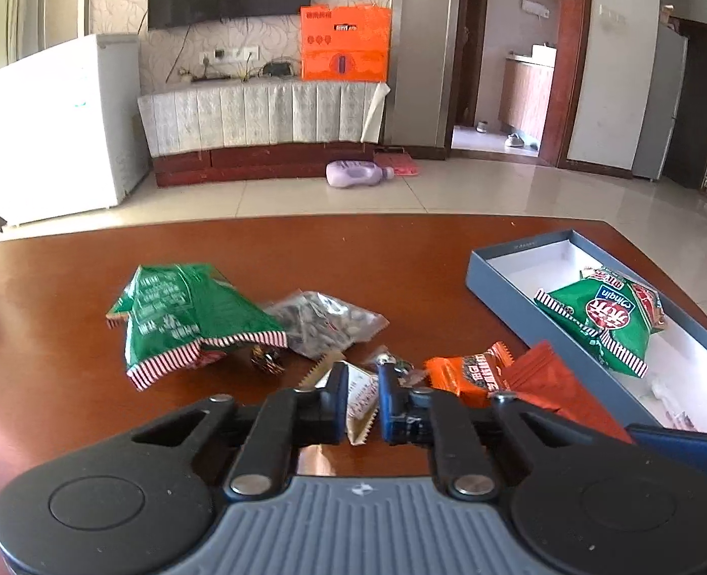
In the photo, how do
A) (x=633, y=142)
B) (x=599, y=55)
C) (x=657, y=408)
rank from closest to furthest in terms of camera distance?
(x=657, y=408), (x=599, y=55), (x=633, y=142)

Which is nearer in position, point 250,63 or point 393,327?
point 393,327

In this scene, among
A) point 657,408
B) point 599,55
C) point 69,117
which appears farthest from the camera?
point 599,55

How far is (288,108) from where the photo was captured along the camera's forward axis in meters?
1.657

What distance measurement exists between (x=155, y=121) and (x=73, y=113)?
1.480 ft

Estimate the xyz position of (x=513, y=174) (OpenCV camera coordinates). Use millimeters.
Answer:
(1029, -729, 2224)

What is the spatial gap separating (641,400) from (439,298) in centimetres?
21.4

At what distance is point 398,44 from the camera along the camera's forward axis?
1.852m

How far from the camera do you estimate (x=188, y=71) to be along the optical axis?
1816mm

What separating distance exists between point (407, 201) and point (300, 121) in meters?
0.650

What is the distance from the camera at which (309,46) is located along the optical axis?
1509mm

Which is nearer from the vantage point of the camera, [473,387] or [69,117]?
[473,387]

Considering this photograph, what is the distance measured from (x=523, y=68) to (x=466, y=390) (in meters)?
3.686

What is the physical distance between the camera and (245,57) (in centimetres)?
183.4

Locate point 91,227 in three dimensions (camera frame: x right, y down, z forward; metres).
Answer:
(-1.240, -0.276, 1.458)

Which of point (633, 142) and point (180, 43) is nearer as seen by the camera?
point (180, 43)

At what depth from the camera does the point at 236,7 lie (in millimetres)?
1593

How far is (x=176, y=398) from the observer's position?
0.252 meters

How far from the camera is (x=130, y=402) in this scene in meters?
0.242

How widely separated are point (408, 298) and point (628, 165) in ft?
11.167

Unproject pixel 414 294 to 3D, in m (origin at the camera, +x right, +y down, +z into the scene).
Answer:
(0.059, 0.007, 0.366)

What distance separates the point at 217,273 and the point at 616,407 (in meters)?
0.313

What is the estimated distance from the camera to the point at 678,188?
2725 millimetres
